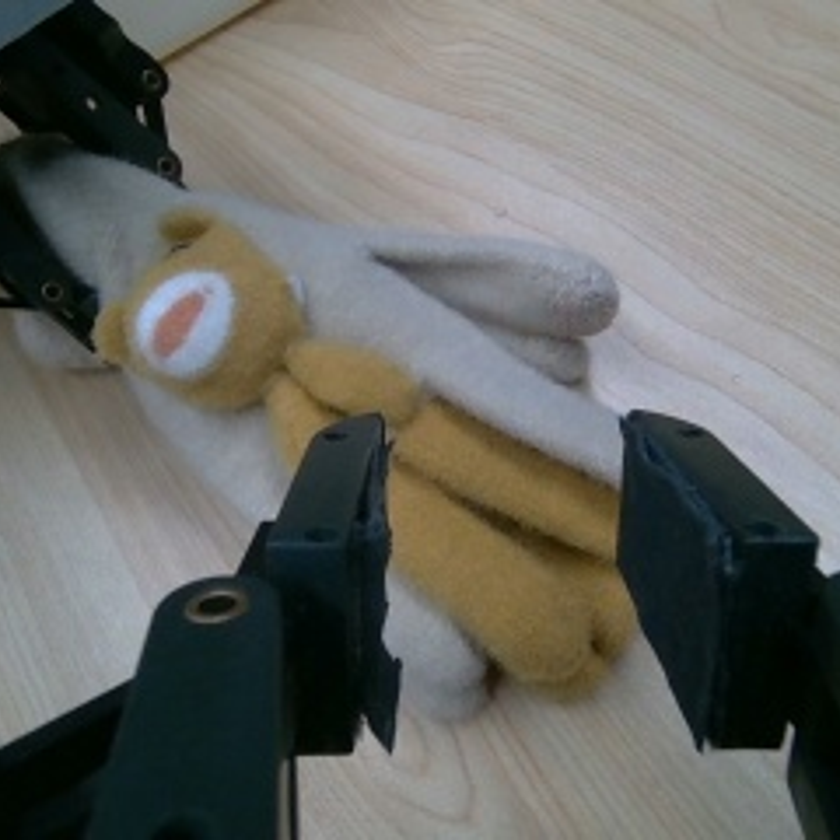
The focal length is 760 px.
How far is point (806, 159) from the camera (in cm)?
23.3
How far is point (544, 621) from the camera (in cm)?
15.3
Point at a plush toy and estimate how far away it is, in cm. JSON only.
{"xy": [285, 323], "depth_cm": 17.2}
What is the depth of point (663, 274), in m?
0.221
